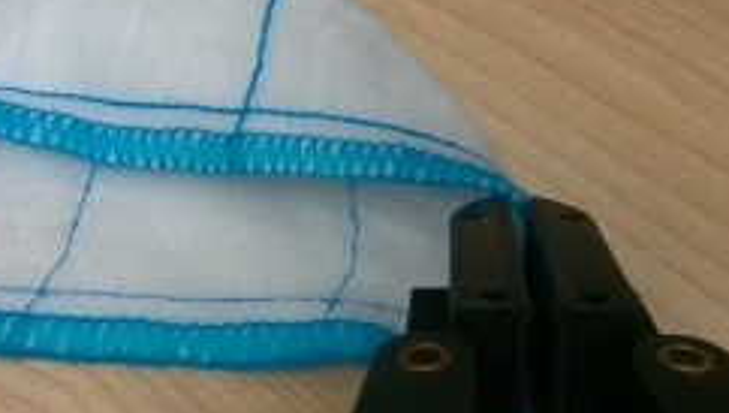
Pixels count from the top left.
Input: Which is nearer to the camera, would you say: the spot at pixel (332, 10) or the spot at pixel (37, 125)?
Output: the spot at pixel (37, 125)
Input: In this picture, how far from the camera is the cloth located at (115, 58)? No need to be exact. Don't use digits.
Output: one hundred twenty-nine millimetres
Input: Checking: how far is the spot at pixel (552, 372) from my camera right now? No need to be exact. Don't use digits.
Output: seventy-four millimetres
Input: What is the distance between the spot at pixel (332, 10) and the cloth located at (115, 58), measured point to point? No need to be exact. Don't use digits.
Output: forty-five millimetres
Input: what is distance between the spot at pixel (552, 372) and the spot at pixel (471, 4)
No need to be exact. Don't use digits.
Output: ninety-five millimetres
Input: Please tell me the depth of the spot at pixel (441, 363) as seen from the camera. No need to be exact. Don't use digits.
Output: sixty-nine millimetres
Input: the depth at the spot at pixel (661, 10)? No need to be exact. Don't use digits.
Output: one hundred forty-one millimetres
Input: How far from the camera would you say the spot at pixel (450, 122) is? No need to be exact. Don't use digits.
Output: one hundred thirty millimetres
